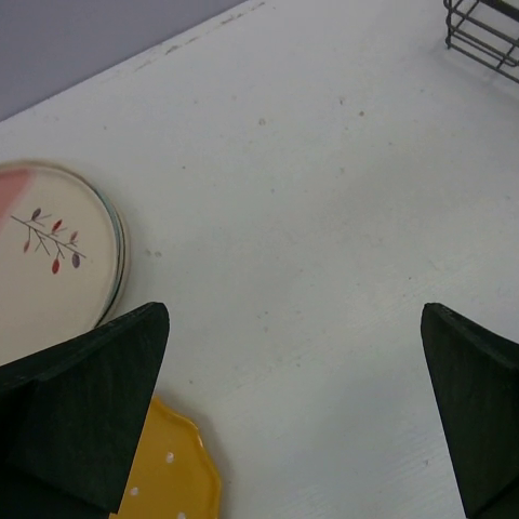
### A card covers exactly one half of the image, left or right. Which half must it be if the part of the cream-and-pink plate seen at [44, 254] is showing?
Right.

### If x were measured leftward from the right edge, which of the cream-and-pink plate seen at [44, 254] and the image centre would have the higher x, the centre or the object?
The object.

